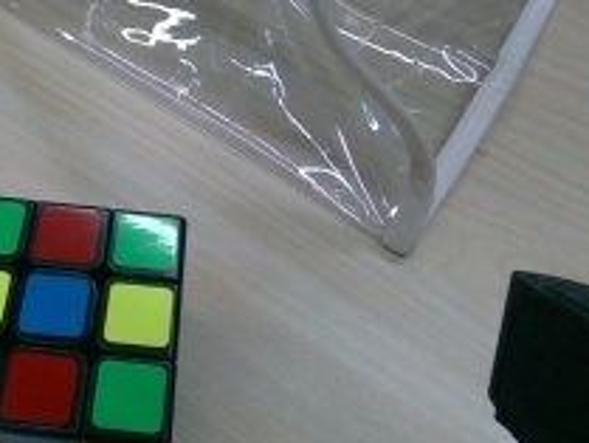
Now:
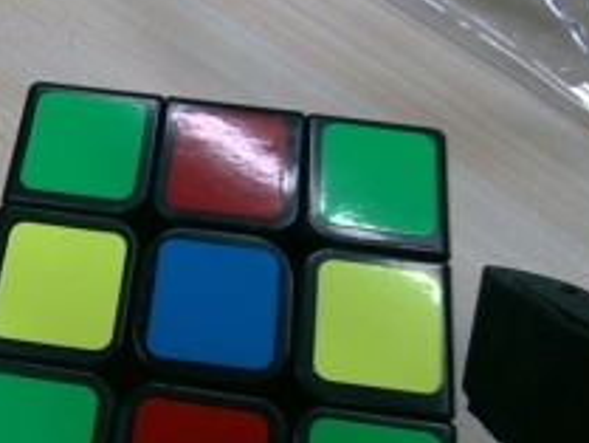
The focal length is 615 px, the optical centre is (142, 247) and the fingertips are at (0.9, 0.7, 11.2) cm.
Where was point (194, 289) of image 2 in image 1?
[45, 298]
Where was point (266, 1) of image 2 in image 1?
[134, 137]
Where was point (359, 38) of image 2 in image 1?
[197, 162]
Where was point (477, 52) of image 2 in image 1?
[268, 168]
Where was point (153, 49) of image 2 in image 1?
[57, 169]
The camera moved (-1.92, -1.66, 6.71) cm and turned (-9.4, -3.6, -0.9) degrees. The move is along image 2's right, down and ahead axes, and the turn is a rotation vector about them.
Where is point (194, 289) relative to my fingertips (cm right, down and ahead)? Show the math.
Same point in image 1: (45, 298)
Lens distortion: small
Corrected for the turn = (45, 298) rotated by (9.4, 3.6, 0.9) degrees = (84, 196)
Disparity in x = 84 - 194 = -110 px
Pixels from centre = 84 - 142 = -58 px
Depth = (focal length · move right - pixels from centre · move ahead) / disparity = (615 · (-1.92) - (-58) · 6.71) / (-110) = (-1180.8 - (-389.18)) / (-110) = -791.62 / (-110) = 7.2 cm
Right of the camera = (x - centre x) · depth / focal length = (194 - 142) · 7.2 / 615 = 0.6 cm
Down from the camera = (y - centre y) · depth / focal length = (289 - 247) · 7.2 / 615 = 0.5 cm
Offset = (right, down, depth) - fingertips = (0.6, 0.5, 7.2) - (0.9, 0.7, 11.2) = (-0.3, -0.2, -4.0) cm
Between the fingers? maybe
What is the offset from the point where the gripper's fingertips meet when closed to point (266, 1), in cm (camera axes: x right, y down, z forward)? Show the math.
Same point in image 1: (134, 137)
Lens distortion: small
Corrected for the turn = (134, 137) rotated by (9.4, 3.6, 0.9) degrees = (176, 29)
Disparity in x = 176 - 266 = -90 px
Pixels from centre = 176 - 142 = 34 px
Depth = (focal length · move right - pixels from centre · move ahead) / disparity = (615 · (-1.92) - 34 · 6.71) / (-90) = (-1180.8 - 228.14) / (-90) = -1408.94 / (-90) = 15.7 cm
Right of the camera = (x - centre x) · depth / focal length = (266 - 142) · 15.7 / 615 = 3.2 cm
Down from the camera = (y - centre y) · depth / focal length = (1 - 247) · 15.7 / 615 = -6.3 cm
Offset = (right, down, depth) - fingertips = (3.2, -6.3, 15.7) - (0.9, 0.7, 11.2) = (2.3, -7.0, 4.5) cm
Between the fingers? no
